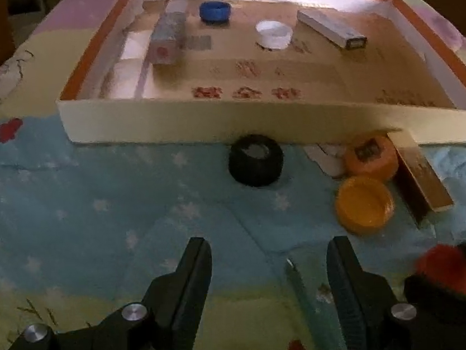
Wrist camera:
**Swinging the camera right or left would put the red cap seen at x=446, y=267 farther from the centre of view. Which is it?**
Left.

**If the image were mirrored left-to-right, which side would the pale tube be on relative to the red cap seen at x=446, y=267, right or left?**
Right.

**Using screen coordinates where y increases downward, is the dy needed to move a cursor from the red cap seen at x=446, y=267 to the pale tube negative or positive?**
Positive.

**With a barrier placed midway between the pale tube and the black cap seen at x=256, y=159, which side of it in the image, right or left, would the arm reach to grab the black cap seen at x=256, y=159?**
Left.

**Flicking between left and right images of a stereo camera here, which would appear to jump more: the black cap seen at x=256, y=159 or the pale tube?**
The pale tube.

